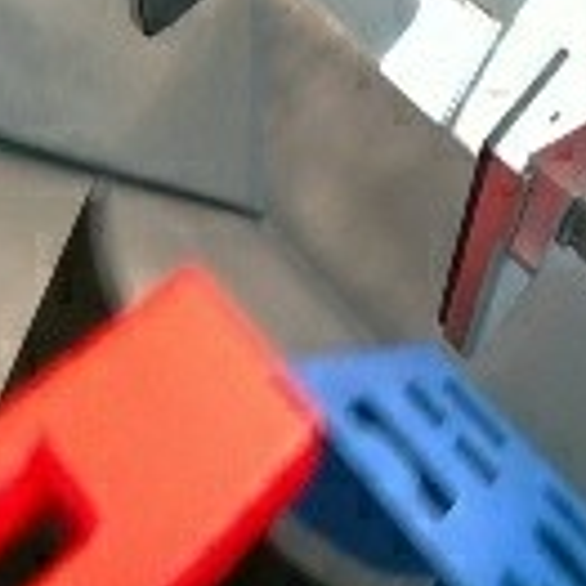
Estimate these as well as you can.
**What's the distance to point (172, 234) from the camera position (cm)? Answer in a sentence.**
From where the picture was taken, point (172, 234) is about 45.7 cm away.

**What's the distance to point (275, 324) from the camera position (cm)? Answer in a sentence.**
From where the picture was taken, point (275, 324) is about 46.9 cm away.

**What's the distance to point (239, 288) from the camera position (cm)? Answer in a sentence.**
From where the picture was taken, point (239, 288) is about 46.9 cm away.

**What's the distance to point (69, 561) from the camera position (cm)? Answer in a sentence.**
From where the picture was taken, point (69, 561) is about 13.5 cm away.

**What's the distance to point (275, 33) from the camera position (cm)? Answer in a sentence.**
From where the picture was taken, point (275, 33) is about 66.6 cm away.

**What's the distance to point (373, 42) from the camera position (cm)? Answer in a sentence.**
From where the picture was taken, point (373, 42) is about 99.1 cm away.

